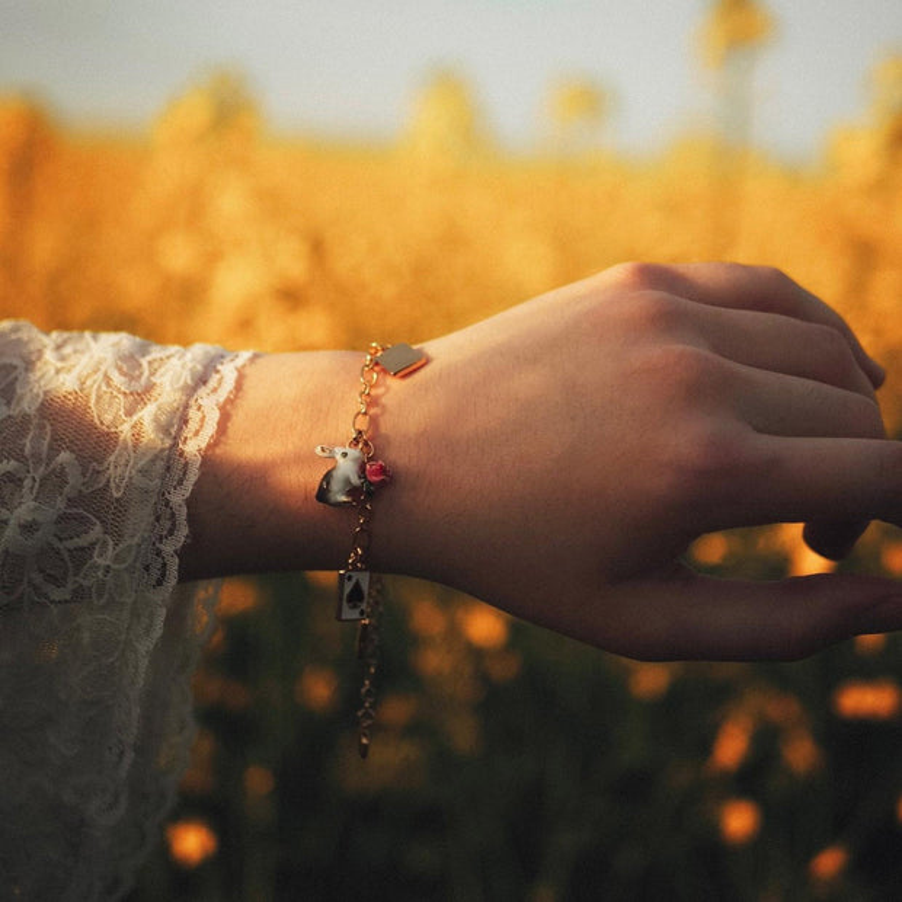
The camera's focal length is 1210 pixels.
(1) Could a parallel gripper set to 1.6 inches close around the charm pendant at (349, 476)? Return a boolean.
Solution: True
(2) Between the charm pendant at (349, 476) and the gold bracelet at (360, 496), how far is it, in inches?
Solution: About 0.3 inches.
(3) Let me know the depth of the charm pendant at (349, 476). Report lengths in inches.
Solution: About 11.4 inches.
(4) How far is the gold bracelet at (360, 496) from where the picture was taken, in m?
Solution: About 0.294 metres.
